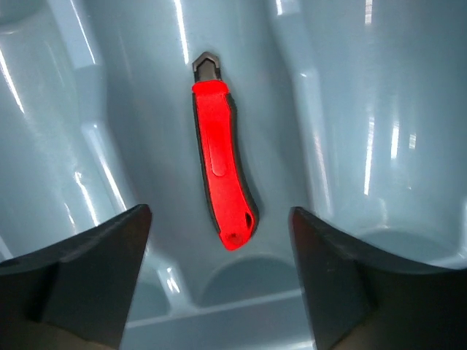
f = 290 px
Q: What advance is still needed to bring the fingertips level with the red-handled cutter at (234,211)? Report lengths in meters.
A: 0.05
